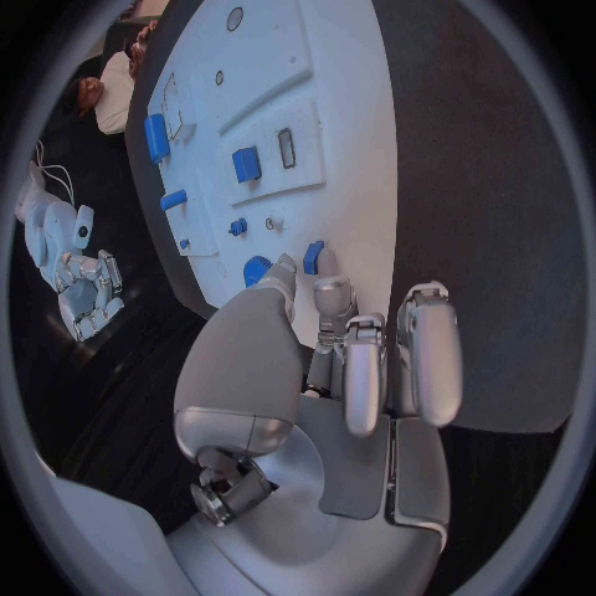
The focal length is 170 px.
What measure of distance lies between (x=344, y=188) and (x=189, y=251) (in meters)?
0.291

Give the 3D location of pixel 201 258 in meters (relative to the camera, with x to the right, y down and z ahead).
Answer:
(-0.189, -0.060, 0.286)

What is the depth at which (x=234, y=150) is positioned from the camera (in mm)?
136

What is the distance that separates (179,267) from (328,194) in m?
0.451

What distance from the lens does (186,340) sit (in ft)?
2.726

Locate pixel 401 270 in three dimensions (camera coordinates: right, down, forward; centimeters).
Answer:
(8.3, -1.9, 12.4)

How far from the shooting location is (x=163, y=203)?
0.571 feet

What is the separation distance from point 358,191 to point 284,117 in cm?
7.3

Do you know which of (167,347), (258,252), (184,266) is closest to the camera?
(258,252)

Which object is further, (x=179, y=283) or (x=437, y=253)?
(x=179, y=283)

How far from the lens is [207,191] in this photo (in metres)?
0.190

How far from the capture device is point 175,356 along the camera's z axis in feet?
2.448

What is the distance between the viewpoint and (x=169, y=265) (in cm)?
44.7

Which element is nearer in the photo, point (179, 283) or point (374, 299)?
point (374, 299)

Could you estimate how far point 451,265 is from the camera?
9.9 cm

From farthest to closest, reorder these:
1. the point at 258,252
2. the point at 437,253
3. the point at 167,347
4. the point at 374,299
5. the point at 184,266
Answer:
1. the point at 167,347
2. the point at 184,266
3. the point at 258,252
4. the point at 374,299
5. the point at 437,253

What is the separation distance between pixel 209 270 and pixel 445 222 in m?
0.340

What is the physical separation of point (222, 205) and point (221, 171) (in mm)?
38

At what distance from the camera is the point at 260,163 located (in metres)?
0.129

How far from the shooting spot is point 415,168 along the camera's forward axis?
0.086m

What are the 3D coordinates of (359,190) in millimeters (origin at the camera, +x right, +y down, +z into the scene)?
(43, -64, 111)
